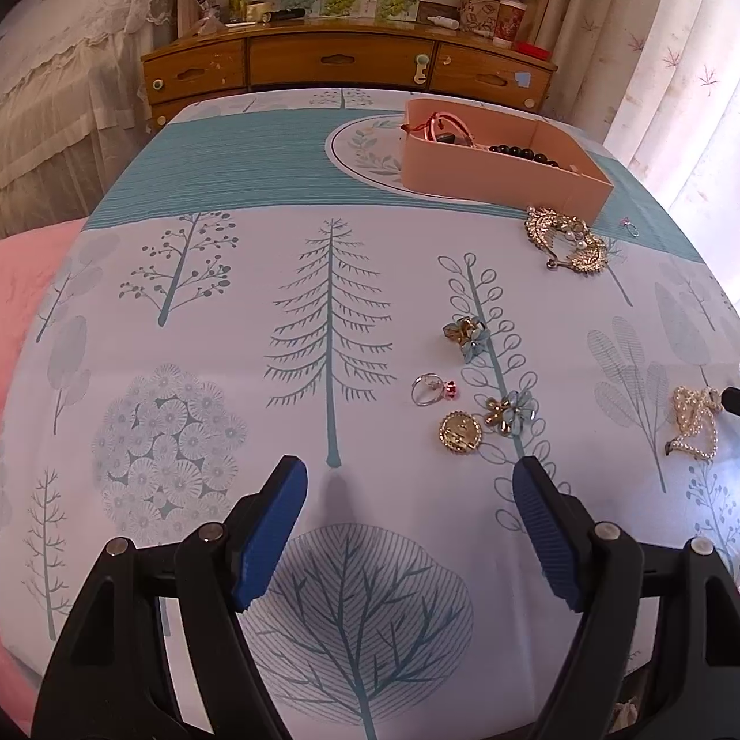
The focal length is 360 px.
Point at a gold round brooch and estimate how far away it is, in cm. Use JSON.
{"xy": [460, 433], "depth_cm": 15.1}
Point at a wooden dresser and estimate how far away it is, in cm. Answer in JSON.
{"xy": [344, 63], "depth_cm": 65.5}
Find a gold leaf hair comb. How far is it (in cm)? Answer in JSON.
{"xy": [567, 242], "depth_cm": 24.9}
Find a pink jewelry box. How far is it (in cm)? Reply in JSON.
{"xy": [500, 170], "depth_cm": 23.1}
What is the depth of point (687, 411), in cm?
17.9
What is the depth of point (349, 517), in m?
0.129
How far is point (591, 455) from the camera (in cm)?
15.8
